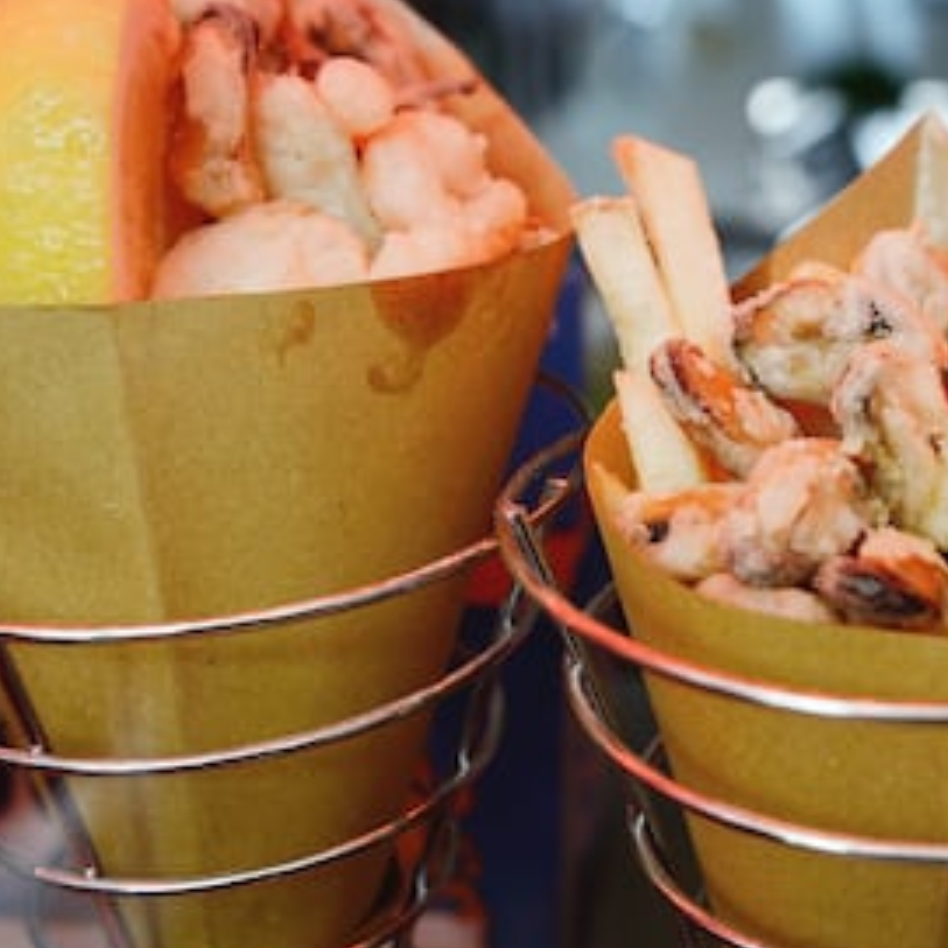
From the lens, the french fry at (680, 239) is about 432 millimeters away.
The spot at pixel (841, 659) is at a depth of 366 millimeters.
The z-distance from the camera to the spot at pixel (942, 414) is 390 millimeters.
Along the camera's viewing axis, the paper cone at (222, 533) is 419 millimeters out.
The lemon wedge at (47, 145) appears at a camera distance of 385 millimeters.
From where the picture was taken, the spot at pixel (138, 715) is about 433 millimeters away.
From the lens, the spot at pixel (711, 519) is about 377 millimeters away.
